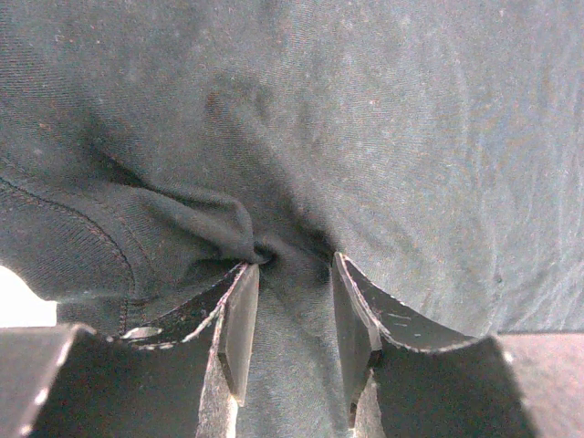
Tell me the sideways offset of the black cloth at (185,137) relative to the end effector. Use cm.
3.8 centimeters to the left.
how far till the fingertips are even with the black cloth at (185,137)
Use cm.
2.4 centimeters.
